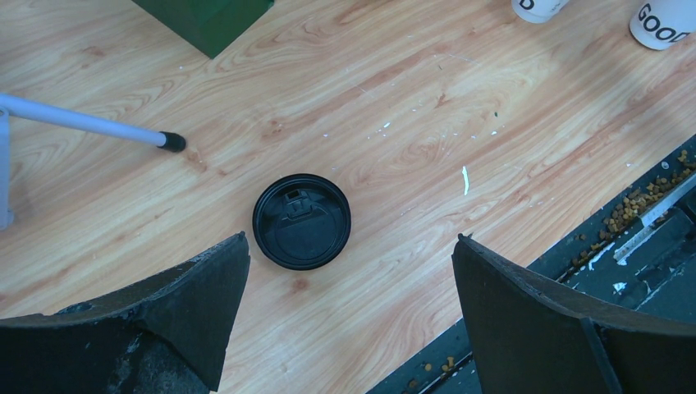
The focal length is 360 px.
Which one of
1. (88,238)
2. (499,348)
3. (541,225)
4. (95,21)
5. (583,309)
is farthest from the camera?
(95,21)

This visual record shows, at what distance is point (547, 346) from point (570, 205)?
0.371 m

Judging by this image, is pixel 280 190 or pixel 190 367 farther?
pixel 280 190

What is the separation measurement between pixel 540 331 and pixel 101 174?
1.355 ft

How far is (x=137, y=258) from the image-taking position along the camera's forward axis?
1.110ft

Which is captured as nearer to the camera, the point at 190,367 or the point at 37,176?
the point at 190,367

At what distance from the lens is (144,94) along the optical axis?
387 millimetres

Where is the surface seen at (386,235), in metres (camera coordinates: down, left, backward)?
(0.036, -0.033, -0.365)

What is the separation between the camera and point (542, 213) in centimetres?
38.7

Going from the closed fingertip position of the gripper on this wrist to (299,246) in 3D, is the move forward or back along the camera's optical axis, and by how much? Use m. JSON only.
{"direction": "forward", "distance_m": 0.190}

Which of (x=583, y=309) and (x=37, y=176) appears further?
(x=37, y=176)

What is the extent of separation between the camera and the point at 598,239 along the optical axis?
40.4 centimetres

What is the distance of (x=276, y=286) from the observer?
34.2 cm

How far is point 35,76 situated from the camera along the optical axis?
0.382 metres

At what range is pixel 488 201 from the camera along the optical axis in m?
0.386

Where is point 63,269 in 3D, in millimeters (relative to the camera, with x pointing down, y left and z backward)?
(65, 274, -330)

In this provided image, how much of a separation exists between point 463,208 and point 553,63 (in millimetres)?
238

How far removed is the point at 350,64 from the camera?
42.0 cm

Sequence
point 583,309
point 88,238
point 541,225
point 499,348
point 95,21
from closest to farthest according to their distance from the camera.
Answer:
point 583,309
point 499,348
point 88,238
point 541,225
point 95,21

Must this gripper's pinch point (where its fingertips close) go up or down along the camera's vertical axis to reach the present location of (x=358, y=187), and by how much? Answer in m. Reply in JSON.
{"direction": "up", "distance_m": 0.031}

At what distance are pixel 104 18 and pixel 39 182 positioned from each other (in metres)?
0.205

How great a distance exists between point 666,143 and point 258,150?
48.5 cm

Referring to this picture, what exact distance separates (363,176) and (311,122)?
8.5 cm

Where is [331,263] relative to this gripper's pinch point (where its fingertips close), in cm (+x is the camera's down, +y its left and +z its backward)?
(4.5, 2.1, -20.3)

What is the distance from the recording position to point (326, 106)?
1.318 ft

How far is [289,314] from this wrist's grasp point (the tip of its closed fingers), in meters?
0.216

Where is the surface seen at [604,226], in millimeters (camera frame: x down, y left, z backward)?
(31, -291, -409)
